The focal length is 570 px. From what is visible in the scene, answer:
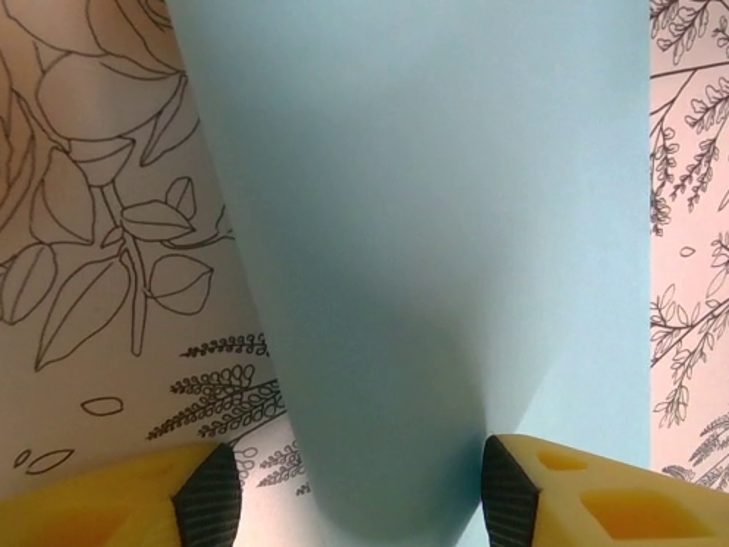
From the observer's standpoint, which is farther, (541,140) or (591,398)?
(591,398)

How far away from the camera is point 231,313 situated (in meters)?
0.086

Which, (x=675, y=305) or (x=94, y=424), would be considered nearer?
(x=94, y=424)

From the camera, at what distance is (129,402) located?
83 mm

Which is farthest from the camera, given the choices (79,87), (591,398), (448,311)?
(591,398)

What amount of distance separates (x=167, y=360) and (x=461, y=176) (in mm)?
52

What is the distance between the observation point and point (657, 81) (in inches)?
4.60

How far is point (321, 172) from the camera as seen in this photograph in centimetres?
7.6

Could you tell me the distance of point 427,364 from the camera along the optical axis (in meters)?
0.094

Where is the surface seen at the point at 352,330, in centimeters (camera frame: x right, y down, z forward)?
(-0.2, 0.9, 8.6)

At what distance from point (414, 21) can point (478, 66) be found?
0.044 feet

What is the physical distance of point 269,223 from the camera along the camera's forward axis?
7.7 cm

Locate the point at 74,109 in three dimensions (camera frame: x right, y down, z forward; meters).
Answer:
(-0.036, -0.020, 0.068)

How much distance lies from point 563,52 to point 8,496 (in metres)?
0.107

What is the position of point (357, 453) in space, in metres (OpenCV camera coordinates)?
(-0.001, 0.030, 0.097)

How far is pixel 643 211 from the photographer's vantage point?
12.3 centimetres

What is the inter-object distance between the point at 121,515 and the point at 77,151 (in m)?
0.045

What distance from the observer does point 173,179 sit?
0.251ft

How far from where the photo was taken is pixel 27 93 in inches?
2.58

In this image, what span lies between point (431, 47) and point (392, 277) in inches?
1.31

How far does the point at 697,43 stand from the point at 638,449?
0.098 m

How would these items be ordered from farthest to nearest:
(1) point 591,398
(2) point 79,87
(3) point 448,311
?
(1) point 591,398 → (3) point 448,311 → (2) point 79,87

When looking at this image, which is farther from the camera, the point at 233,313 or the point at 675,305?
the point at 675,305
